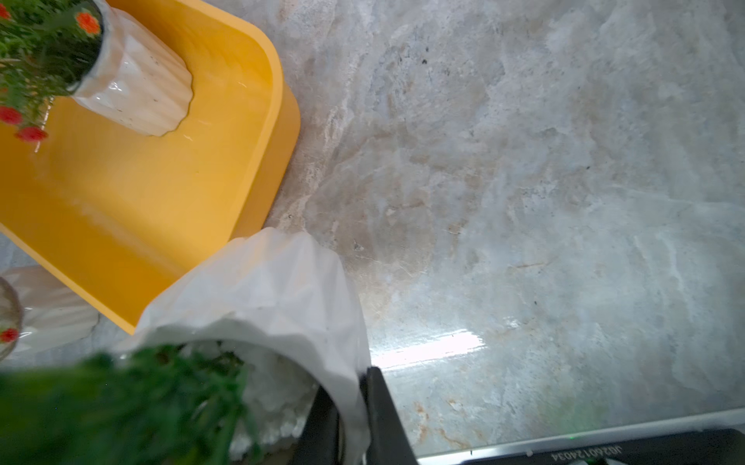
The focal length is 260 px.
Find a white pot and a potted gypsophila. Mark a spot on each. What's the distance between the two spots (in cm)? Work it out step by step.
White pot: pixel (136, 88), depth ≈ 25.3 cm
Potted gypsophila: pixel (76, 49), depth ≈ 21.3 cm
Gap in the image plane ≈ 1.7 cm
Depth gap = 25.3 − 21.3 = 4.0 cm
Straight-line distance = √(gap in the image plane² + depth gap²) = √(1.7² + 4.0²) = 4.3 cm
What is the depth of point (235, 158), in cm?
29.3
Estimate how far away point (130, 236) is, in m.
0.311
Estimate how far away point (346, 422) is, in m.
0.074
